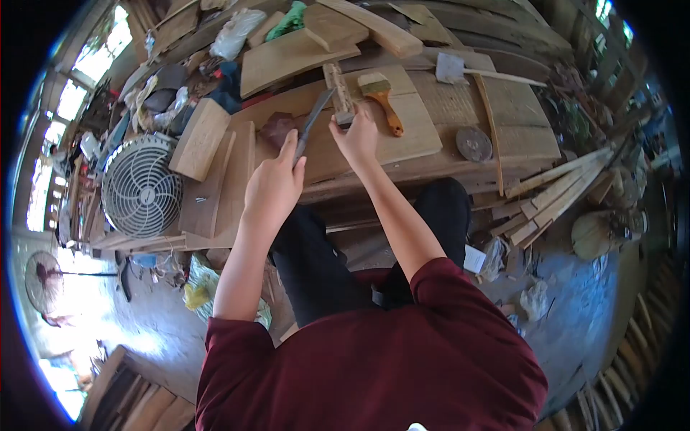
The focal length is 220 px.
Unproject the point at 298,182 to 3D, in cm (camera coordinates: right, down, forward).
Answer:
(-7.5, -5.9, 31.6)

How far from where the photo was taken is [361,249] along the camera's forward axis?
107.2 cm

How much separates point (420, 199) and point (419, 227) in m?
0.274

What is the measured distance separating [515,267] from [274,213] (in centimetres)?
123.0

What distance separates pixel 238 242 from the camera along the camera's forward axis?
0.282 meters

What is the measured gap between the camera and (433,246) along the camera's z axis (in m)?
0.345

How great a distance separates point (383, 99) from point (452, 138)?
0.612 feet

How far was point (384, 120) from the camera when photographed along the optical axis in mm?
436

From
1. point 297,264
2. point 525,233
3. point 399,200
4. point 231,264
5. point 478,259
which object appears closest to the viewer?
point 231,264

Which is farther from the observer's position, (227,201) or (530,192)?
(530,192)

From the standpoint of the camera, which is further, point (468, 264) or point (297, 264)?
point (468, 264)

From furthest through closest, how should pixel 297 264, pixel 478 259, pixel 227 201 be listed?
pixel 478 259 > pixel 297 264 > pixel 227 201

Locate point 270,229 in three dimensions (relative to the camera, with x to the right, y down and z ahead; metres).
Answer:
(-0.107, 0.010, 0.285)

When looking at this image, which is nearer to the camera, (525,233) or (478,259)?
(525,233)

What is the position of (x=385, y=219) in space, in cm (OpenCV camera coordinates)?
(6.3, -0.6, 37.7)

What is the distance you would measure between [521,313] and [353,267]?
3.364 ft

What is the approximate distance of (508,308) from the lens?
36.77 inches

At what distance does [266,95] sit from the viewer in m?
0.529

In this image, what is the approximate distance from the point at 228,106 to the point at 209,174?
0.234 m

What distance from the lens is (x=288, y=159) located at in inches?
11.84

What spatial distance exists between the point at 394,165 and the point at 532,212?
0.626 metres

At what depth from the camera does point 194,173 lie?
1.260 ft

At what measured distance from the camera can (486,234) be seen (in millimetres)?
1009
